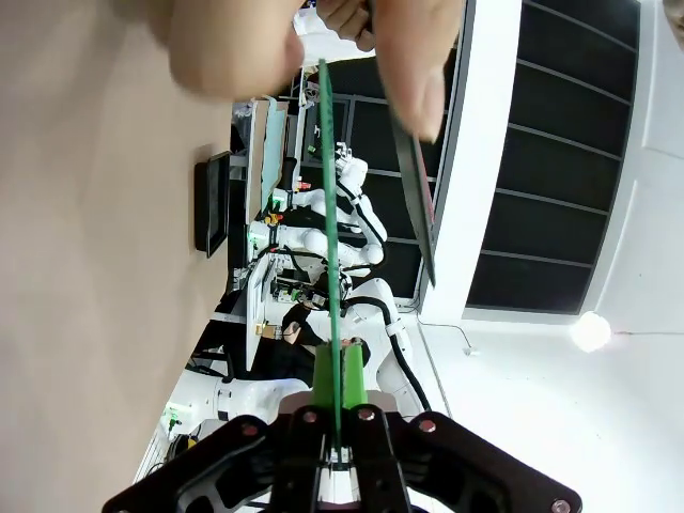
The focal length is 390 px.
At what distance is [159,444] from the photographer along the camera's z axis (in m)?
0.839

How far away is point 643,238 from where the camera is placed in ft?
13.955

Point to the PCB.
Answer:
(329,214)

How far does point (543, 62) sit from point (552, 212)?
214.2 cm

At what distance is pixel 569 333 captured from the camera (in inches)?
210.84

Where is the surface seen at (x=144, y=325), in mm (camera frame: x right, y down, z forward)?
(-276, 89, 493)

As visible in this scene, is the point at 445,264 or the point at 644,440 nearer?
the point at 644,440

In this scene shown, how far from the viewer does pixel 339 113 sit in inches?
183.53

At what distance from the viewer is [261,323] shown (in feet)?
8.288

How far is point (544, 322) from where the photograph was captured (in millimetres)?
5645

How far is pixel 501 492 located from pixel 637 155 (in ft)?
20.463

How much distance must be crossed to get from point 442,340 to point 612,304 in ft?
9.249

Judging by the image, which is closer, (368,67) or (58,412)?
(58,412)

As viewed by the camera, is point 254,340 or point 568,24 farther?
point 568,24

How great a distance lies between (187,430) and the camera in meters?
0.920

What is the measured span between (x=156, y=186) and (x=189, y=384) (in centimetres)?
60.7

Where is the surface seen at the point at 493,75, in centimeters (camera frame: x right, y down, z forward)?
(183.7, -226.5, 406.9)

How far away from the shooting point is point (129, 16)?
31.3 centimetres
